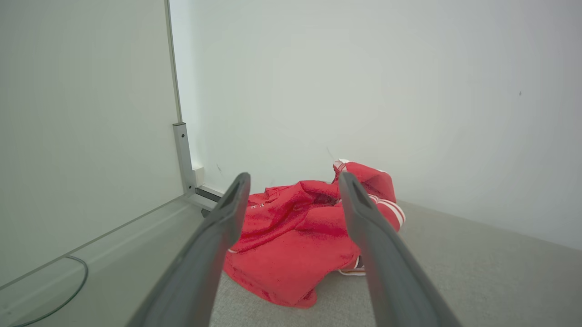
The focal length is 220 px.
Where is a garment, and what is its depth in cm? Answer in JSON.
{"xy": [296, 245], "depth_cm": 26.5}
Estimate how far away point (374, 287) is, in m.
0.074
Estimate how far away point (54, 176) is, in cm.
54.4
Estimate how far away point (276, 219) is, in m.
0.287
